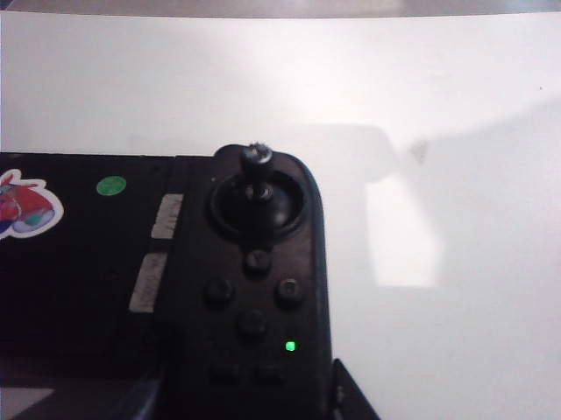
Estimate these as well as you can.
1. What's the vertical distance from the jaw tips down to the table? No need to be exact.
4 cm
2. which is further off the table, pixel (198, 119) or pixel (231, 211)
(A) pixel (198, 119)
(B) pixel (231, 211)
(B)
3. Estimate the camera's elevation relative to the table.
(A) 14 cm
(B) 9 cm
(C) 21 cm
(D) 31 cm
(A)
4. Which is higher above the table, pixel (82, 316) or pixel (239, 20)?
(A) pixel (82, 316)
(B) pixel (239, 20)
(A)
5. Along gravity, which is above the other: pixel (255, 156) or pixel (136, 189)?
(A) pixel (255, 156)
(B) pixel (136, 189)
(A)
